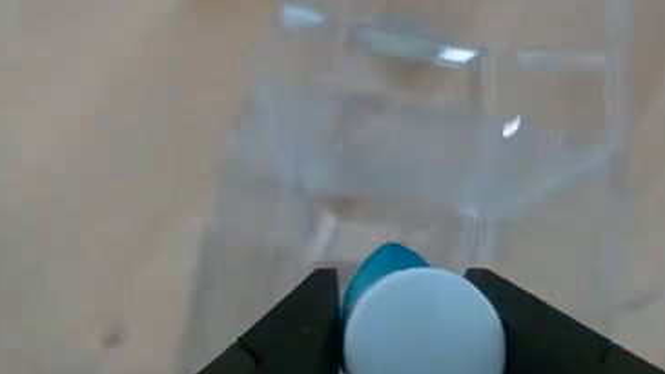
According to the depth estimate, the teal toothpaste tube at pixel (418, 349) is 77 mm from the camera.
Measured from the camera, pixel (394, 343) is 77 mm away.
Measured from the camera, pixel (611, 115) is 180 mm away.
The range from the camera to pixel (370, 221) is 174 mm.
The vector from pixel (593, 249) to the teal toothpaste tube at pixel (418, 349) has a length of 117 mm.
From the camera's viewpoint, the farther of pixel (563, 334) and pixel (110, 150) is pixel (110, 150).
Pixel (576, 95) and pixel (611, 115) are 12 mm apart.
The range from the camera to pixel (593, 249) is 173 mm.
